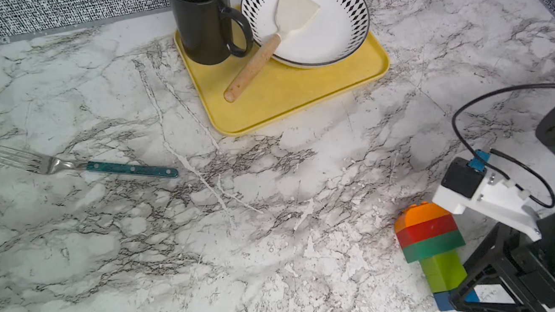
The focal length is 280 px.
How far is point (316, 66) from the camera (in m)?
0.41
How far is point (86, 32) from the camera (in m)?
0.45
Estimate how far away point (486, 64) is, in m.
0.48
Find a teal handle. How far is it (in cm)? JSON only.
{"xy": [160, 172], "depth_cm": 36.6}
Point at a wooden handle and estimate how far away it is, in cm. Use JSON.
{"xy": [266, 50], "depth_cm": 37.3}
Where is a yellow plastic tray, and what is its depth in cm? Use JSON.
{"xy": [283, 89], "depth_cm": 42.8}
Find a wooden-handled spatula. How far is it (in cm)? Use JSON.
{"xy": [298, 10], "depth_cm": 47.2}
